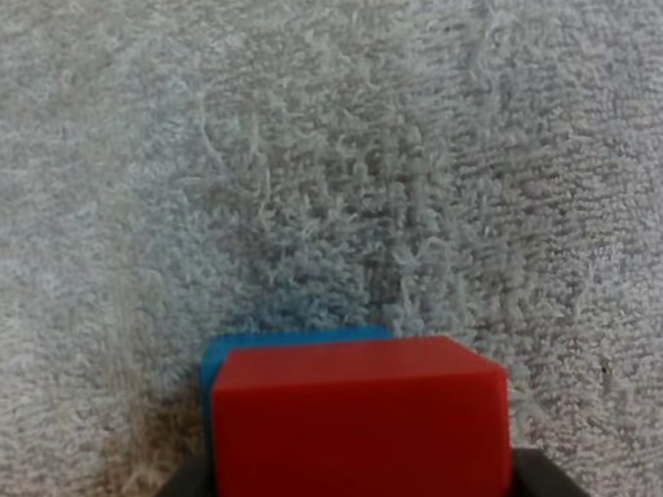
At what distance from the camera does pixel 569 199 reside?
184 mm

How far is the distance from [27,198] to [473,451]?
10.7 centimetres

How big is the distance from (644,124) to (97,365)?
0.443 ft

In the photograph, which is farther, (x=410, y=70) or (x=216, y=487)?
(x=410, y=70)

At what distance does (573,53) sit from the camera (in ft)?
0.603

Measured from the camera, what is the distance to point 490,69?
18.0cm

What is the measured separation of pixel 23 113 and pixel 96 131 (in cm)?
1.4

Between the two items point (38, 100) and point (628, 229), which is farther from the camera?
point (628, 229)

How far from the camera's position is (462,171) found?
7.03 inches

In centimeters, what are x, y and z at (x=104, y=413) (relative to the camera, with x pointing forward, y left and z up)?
(16.2, 4.7, -3.4)

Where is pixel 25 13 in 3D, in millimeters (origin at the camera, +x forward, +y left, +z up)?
(159, 61, 47)

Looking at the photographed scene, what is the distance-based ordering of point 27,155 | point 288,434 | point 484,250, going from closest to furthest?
point 288,434, point 27,155, point 484,250

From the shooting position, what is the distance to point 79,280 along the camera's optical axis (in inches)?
6.36

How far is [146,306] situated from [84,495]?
4.1cm

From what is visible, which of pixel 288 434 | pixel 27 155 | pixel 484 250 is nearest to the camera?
pixel 288 434

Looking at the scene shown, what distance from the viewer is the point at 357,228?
17.4cm

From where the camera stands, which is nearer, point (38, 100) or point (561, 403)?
point (38, 100)

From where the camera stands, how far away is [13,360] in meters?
0.159

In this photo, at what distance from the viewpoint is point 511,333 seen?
0.182 meters

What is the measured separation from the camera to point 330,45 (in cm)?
17.2

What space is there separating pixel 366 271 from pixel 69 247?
0.207 feet

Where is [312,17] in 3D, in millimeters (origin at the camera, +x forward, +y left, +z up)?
(171, 4, 49)

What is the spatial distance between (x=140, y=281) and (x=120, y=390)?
0.023 metres
